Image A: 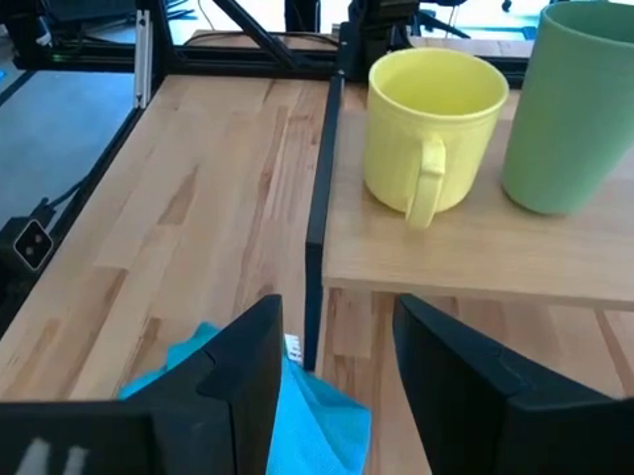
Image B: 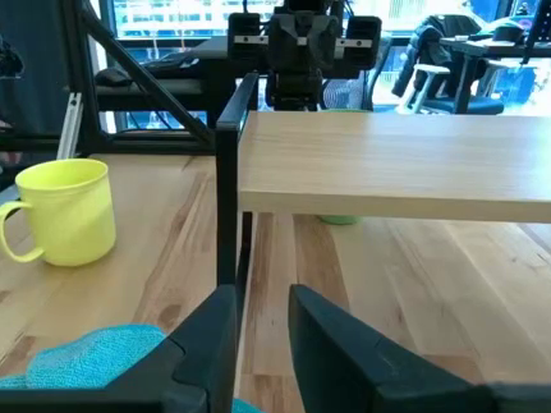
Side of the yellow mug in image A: right.
